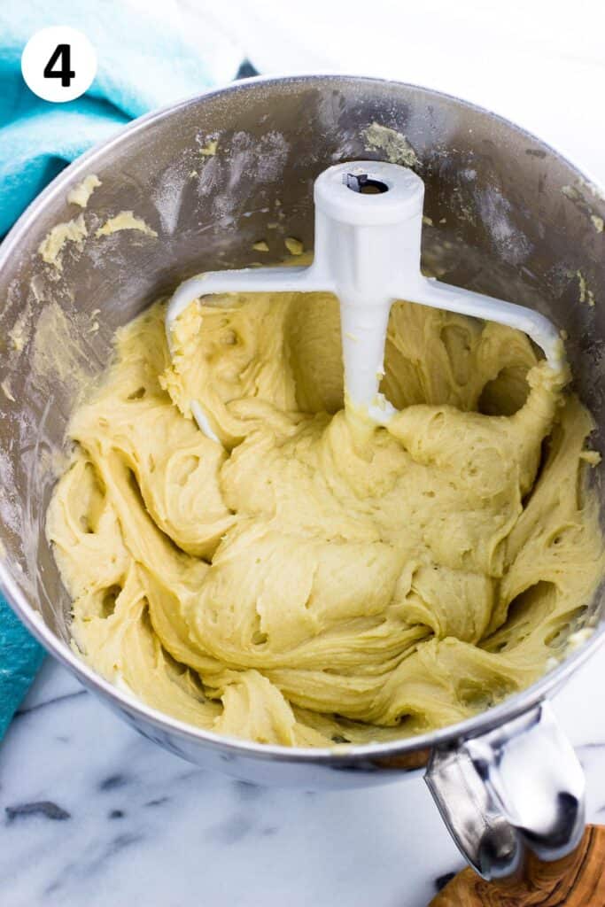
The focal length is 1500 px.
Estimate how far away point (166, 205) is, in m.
0.660
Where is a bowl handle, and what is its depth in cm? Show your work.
Location: (509, 793)
Edges: (466, 858), (557, 724)
Apparent size = √((557 - 466)² + (858 - 724)²) = 162 px
Real size ≈ 5.5 cm
Depth = focal length · real size / apparent size = 1500 · 5.5 / 162 = 50.9 cm
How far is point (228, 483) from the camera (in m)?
0.691
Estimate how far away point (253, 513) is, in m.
0.687
